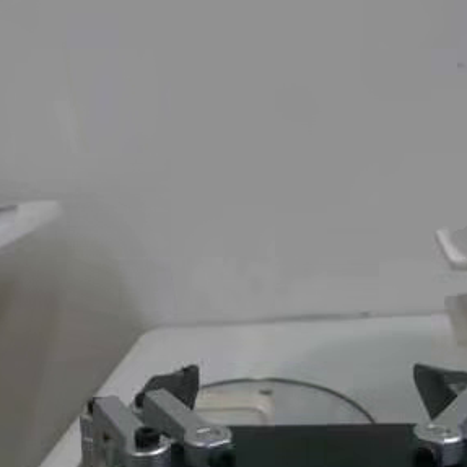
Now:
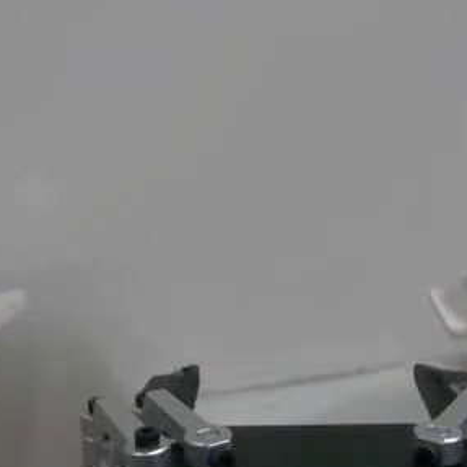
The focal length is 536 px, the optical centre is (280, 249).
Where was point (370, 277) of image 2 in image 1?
[384, 225]
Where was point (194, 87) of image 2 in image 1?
[235, 22]
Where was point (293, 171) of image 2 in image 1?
[322, 115]
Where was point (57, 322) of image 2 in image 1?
[85, 238]
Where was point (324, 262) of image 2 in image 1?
[342, 207]
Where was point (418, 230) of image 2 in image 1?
[436, 185]
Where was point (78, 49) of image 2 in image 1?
out of view
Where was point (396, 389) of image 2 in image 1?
[396, 333]
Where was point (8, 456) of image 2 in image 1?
[29, 357]
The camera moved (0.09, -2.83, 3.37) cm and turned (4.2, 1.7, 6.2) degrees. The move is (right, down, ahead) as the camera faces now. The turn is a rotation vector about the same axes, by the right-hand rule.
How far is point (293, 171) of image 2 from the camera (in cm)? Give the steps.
Same point in image 1: (322, 115)
Lens distortion: small
Corrected for the turn = (322, 115) rotated by (-4.2, -1.7, -6.2) degrees = (293, 153)
Disparity in y = 153 - 171 = -18 px
Pixels from centre = 153 - 249 = -96 px
Depth = (focal length · move down - pixels from centre · move ahead) / disparity = (536 · (-2.83) - (-96) · 3.37) / (-18) = (-1516.88 - (-323.52)) / (-18) = -1193.36 / (-18) = 66.3 cm
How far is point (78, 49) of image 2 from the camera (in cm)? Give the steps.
Same point in image 1: out of view, so can't triangulate
Depth by eye ≈ 63.5 cm
